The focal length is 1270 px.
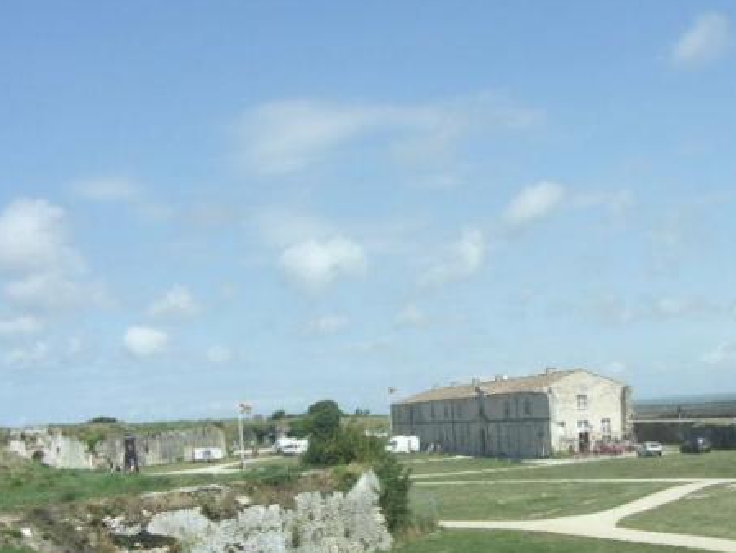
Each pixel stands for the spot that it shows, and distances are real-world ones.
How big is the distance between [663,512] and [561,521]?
2.97 metres

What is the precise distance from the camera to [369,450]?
3524cm

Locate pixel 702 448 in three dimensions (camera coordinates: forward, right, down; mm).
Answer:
(71797, 19345, 9960)

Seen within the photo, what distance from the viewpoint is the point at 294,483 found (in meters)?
31.1

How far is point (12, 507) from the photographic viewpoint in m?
25.2

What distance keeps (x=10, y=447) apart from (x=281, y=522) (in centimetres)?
1901

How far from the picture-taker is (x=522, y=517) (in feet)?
125

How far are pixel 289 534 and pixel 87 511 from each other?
5.49m

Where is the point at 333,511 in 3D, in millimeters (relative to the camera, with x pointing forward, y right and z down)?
(31564, -842, 5841)

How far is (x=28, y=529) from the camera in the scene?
24096 mm

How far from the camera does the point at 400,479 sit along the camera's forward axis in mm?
34415

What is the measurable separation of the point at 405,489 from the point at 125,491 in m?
8.58

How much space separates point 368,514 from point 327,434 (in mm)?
5808

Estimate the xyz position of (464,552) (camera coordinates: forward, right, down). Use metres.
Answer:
(29.63, 2.28, 6.51)

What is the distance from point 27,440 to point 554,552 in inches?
1187

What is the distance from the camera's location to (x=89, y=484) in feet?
99.4

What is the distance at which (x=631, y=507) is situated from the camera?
126 ft

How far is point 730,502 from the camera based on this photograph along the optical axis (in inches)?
1460
